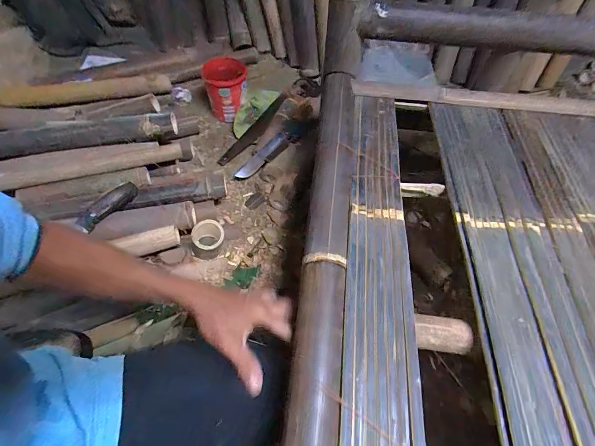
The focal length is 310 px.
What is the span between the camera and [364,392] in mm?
356

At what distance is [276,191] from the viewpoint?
90.7cm

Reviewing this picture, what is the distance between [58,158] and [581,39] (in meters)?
1.203

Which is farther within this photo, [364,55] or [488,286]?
[364,55]

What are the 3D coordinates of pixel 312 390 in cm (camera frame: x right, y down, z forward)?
(1.8, 19.6, 36.2)

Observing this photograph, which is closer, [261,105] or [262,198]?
[262,198]

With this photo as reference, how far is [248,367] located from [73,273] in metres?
0.231

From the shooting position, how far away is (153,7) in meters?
1.103

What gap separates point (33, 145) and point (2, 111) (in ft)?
0.715

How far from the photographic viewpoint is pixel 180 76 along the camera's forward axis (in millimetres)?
1186

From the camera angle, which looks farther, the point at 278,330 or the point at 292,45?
the point at 292,45

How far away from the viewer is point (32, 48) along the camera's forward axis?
3.445ft

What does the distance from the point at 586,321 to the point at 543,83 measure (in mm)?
1347

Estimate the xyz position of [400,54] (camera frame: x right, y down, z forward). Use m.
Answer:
(0.365, -0.600, 1.096)

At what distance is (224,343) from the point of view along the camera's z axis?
14.32 inches

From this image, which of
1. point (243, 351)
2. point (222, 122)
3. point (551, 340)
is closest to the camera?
point (243, 351)

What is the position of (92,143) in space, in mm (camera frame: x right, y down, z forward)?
(-527, -205, 794)

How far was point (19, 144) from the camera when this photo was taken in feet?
2.480

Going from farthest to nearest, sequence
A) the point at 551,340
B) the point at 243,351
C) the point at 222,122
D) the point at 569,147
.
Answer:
the point at 222,122 → the point at 569,147 → the point at 551,340 → the point at 243,351

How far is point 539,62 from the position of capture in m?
1.212

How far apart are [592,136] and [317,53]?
807mm

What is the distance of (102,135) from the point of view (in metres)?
0.796

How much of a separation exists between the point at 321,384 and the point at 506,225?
0.367 m
